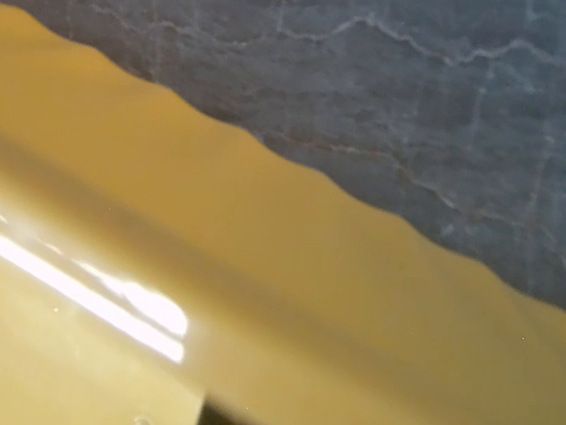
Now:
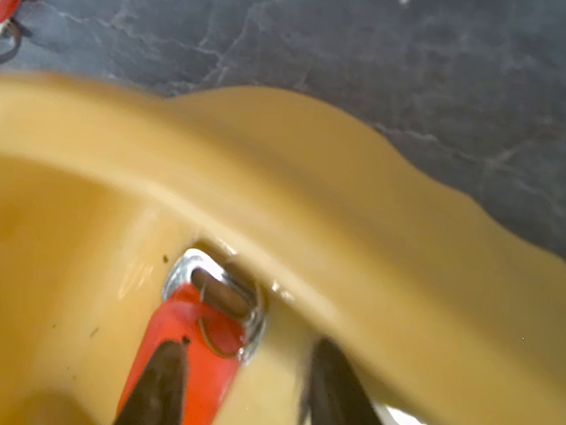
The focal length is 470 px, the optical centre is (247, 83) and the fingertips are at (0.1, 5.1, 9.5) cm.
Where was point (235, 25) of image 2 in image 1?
out of view
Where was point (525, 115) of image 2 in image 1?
out of view
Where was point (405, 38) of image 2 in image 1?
out of view
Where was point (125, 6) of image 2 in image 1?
out of view
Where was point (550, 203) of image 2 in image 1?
[118, 19]
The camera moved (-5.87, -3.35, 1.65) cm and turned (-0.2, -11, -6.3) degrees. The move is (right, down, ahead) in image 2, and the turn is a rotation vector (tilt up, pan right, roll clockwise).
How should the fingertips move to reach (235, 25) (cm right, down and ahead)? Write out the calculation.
Same point in image 1: out of view, so can't triangulate
Estimated depth ≈ 9.9 cm
Right of the camera = (x - centre x) × depth / focal length = (235 - 247) × 9.9 / 470 = -0.3 cm
Down from the camera = (y - centre y) × depth / focal length = (25 - 83) × 9.9 / 470 = -1.2 cm
Offset = (right, down, depth) - fingertips = (-0.3, -1.2, 9.9) - (0.1, 5.1, 9.5) = (-0.4, -6.3, 0.4) cm
Would closing now pinch that exact spot? no
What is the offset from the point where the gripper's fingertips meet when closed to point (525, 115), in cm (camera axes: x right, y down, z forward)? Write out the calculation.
Same point in image 1: out of view, so can't triangulate
Estimated depth ≈ 8.1 cm
Right of the camera = (x - centre x) × depth / focal length = (525 - 247) × 8.1 / 470 = 4.8 cm
Down from the camera = (y - centre y) × depth / focal length = (115 - 83) × 8.1 / 470 = 0.6 cm
Offset = (right, down, depth) - fingertips = (4.8, 0.6, 8.1) - (0.1, 5.1, 9.5) = (4.7, -4.5, -1.4) cm
Would closing now pinch that exact spot? no
